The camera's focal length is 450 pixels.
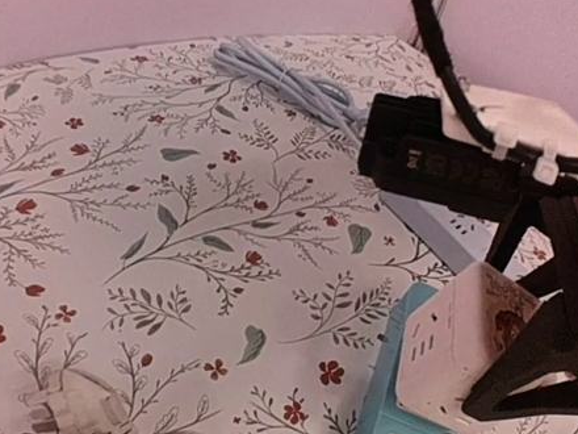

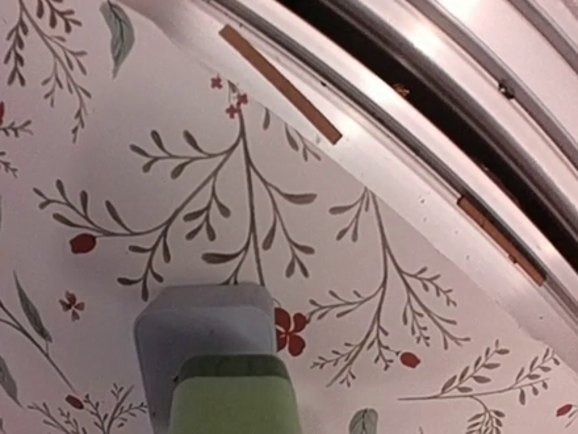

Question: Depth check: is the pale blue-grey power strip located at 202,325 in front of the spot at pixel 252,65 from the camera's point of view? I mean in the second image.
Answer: Yes.

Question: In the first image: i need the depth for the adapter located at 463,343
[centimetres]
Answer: 17cm.

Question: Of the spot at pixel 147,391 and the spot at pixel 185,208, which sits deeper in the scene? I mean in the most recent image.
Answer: The spot at pixel 185,208.

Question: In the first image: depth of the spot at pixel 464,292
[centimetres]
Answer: 19cm.

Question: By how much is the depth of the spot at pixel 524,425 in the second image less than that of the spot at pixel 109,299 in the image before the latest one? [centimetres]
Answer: 8cm.

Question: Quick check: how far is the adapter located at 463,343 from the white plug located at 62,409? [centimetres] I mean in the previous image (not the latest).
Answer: 19cm.

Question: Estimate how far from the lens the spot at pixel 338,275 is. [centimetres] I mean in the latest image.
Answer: 15cm.

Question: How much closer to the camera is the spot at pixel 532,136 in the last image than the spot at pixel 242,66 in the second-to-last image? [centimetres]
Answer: 32cm.

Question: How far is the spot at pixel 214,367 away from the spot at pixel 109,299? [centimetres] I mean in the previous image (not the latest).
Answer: 7cm.

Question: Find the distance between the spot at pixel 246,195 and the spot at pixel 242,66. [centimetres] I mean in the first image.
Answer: 19cm.

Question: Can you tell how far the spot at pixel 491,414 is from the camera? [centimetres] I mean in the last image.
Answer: 16cm.

